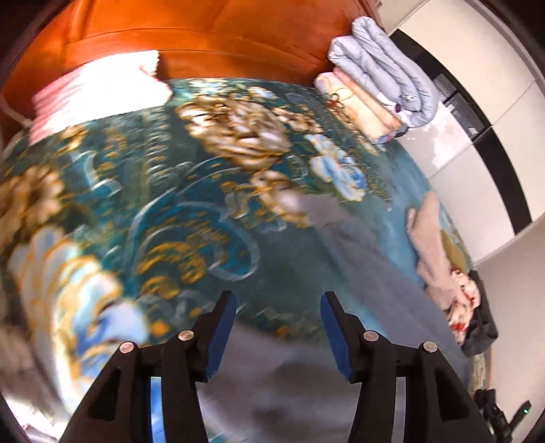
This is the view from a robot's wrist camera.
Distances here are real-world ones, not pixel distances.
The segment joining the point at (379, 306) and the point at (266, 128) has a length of 36 centimetres.
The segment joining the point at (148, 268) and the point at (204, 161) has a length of 15 centimetres.
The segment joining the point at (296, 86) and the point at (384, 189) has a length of 48 centimetres.
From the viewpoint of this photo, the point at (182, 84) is 29 centimetres away.
